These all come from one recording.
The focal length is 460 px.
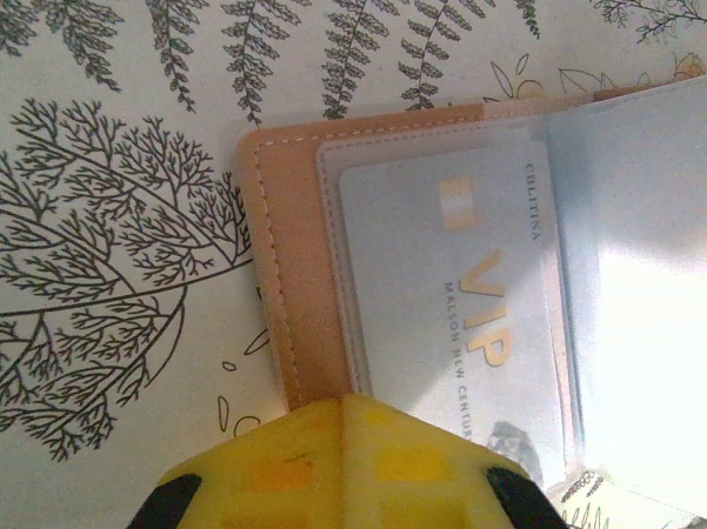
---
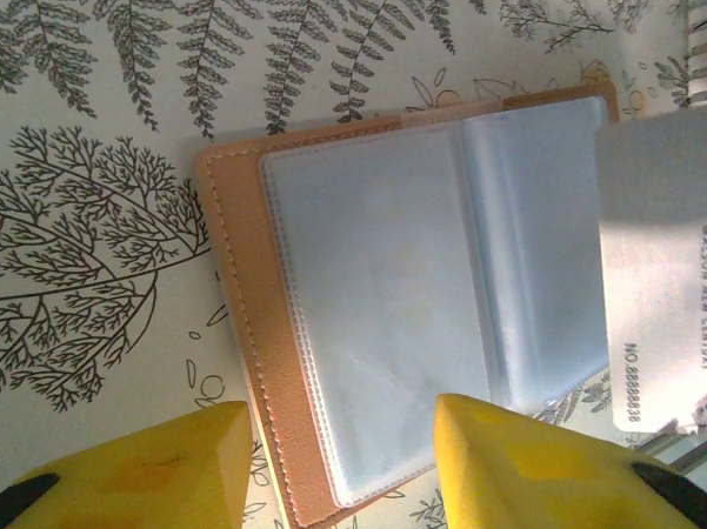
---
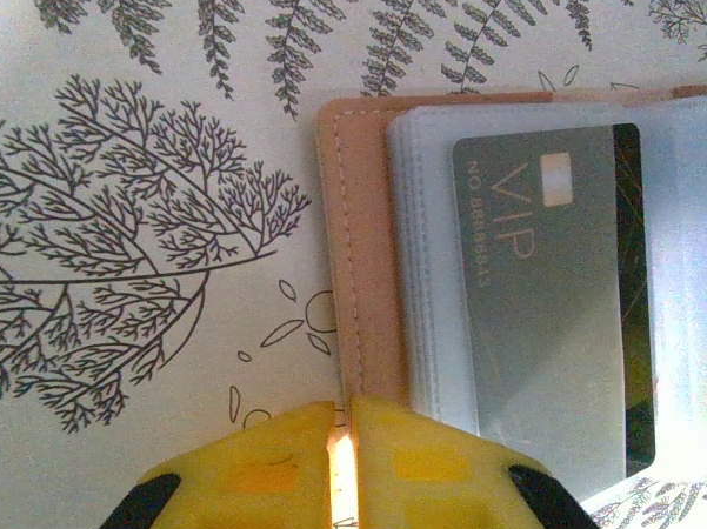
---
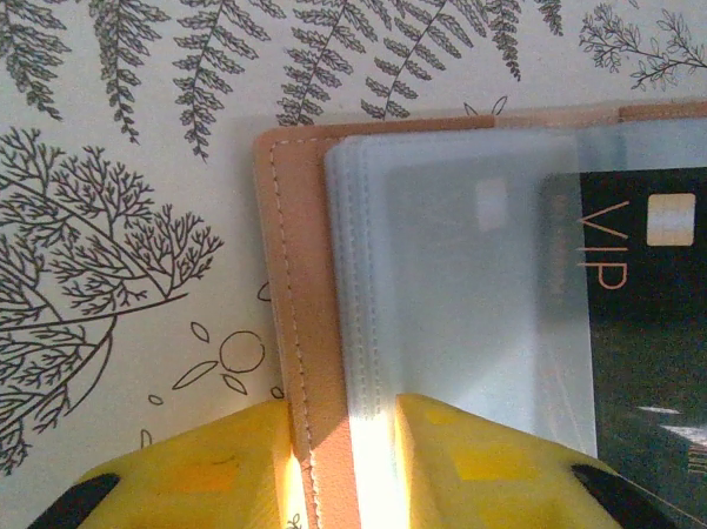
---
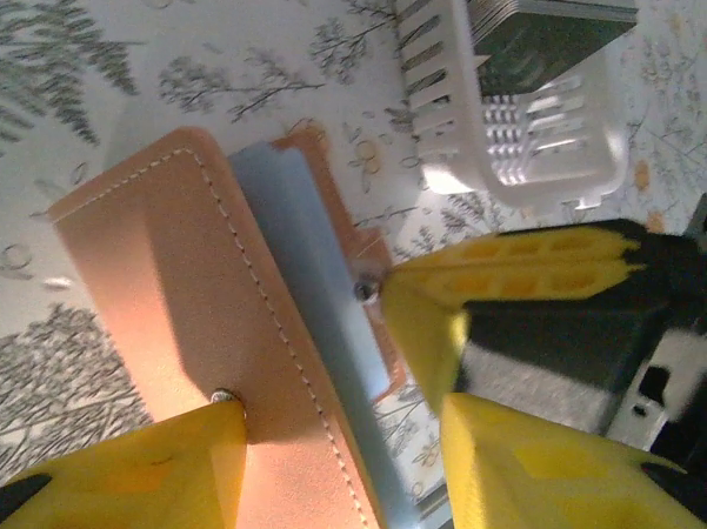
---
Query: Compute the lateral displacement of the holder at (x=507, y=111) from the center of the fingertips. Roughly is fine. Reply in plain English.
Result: Probably 0.08 m to the right.
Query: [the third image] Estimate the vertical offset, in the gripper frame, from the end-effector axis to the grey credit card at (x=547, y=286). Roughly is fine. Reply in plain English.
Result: About 0.02 m up.
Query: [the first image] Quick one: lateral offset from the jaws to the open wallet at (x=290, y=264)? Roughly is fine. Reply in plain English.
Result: Best guess: 0.01 m to the left.
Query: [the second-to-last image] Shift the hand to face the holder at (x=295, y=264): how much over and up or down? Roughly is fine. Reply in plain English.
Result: Needs 0.01 m to the left and 0.03 m up to point at the holder at (x=295, y=264).
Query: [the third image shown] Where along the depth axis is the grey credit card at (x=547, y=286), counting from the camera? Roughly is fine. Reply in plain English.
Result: It's 0.10 m away.
